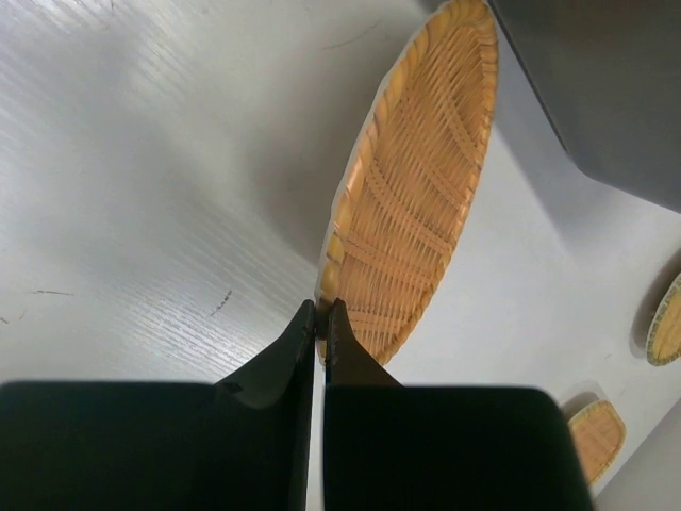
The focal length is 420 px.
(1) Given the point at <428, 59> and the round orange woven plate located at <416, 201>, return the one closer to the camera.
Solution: The point at <428, 59>, I think.
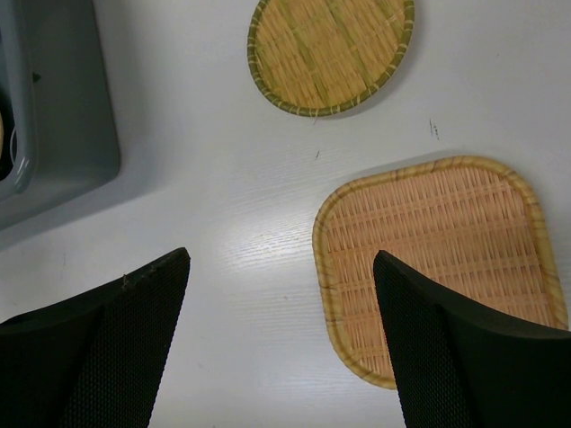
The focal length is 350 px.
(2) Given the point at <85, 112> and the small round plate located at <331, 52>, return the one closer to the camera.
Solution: The small round plate located at <331, 52>, I think.
